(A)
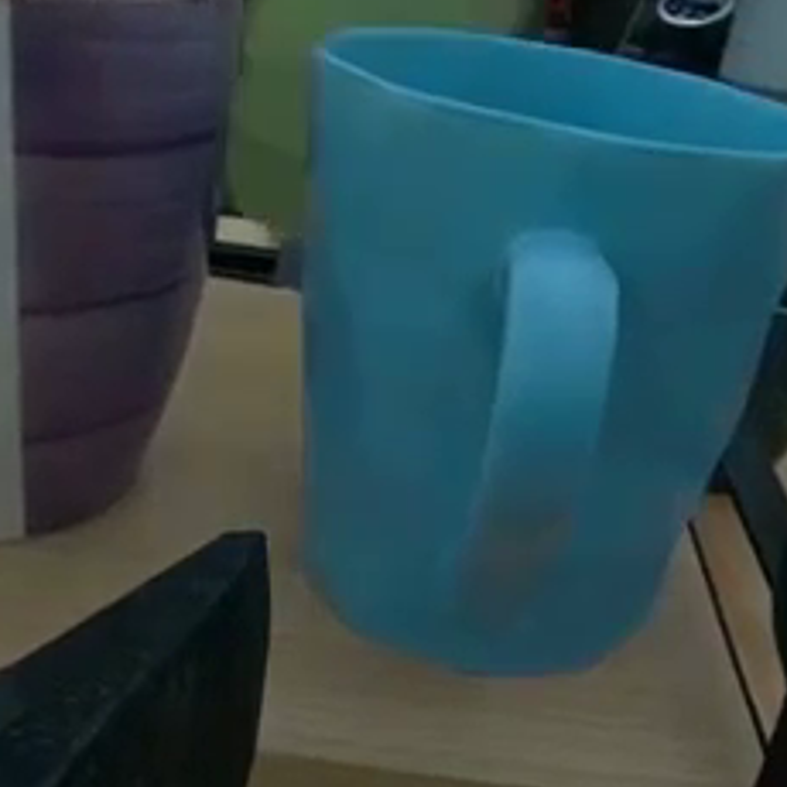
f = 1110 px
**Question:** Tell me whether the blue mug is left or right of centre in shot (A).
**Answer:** right

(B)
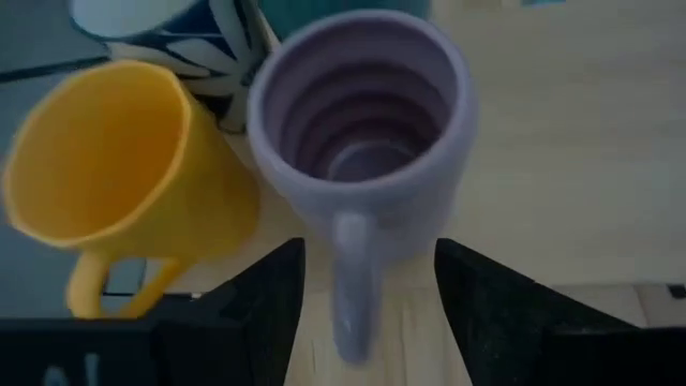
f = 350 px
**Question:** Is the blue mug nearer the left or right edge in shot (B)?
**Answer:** left

